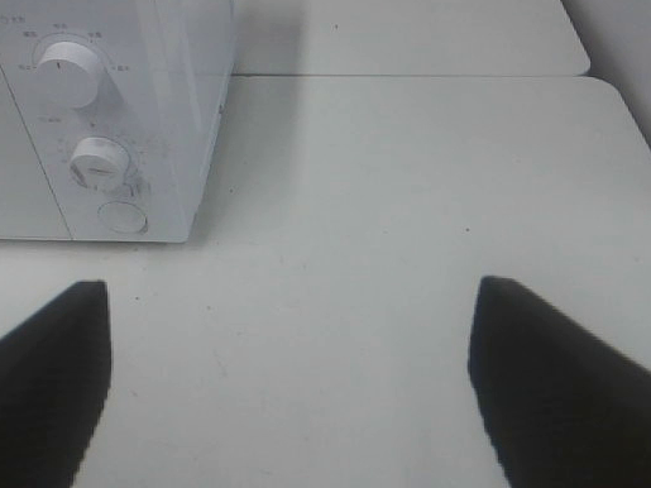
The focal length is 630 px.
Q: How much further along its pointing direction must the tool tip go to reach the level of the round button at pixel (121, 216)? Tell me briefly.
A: The round button at pixel (121, 216) is 335 millimetres ahead.
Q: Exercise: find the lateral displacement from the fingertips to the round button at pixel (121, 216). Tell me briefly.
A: Something like 120 millimetres left.
